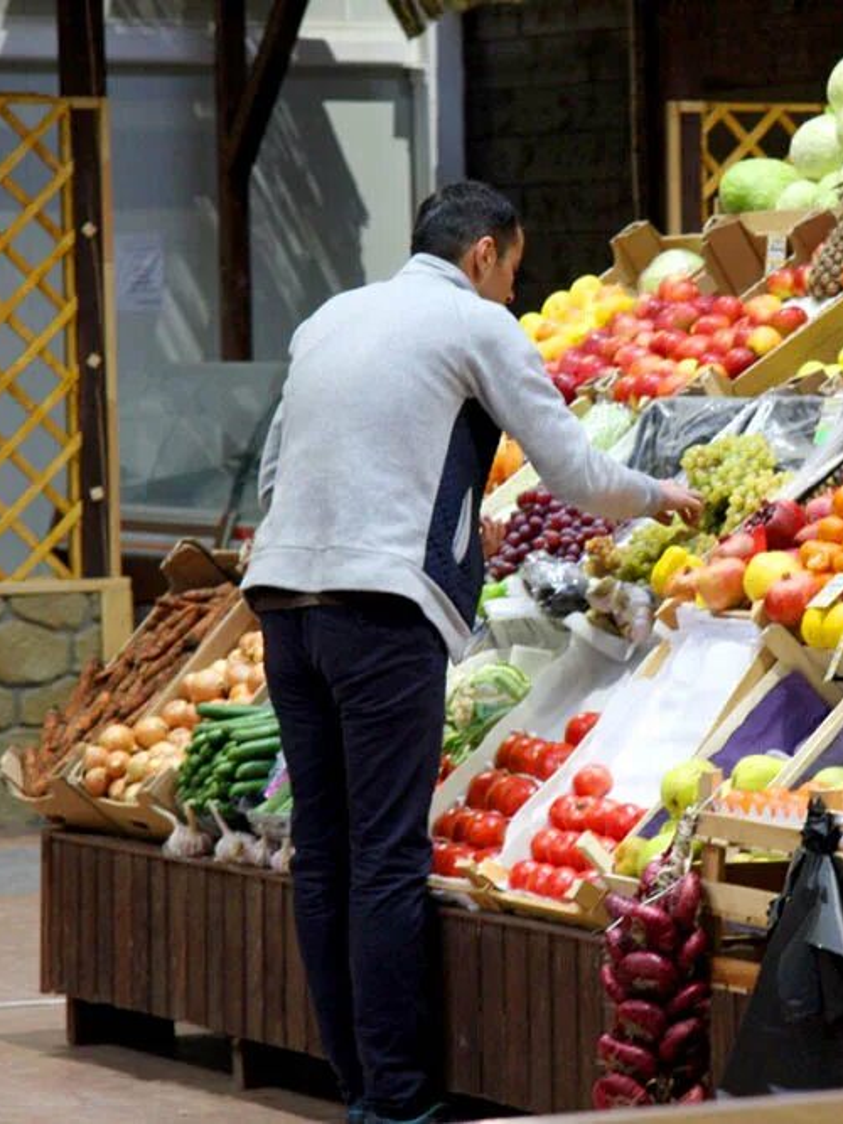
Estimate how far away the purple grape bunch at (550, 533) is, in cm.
1307.8
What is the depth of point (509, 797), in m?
11.648
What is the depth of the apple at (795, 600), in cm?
1077.3
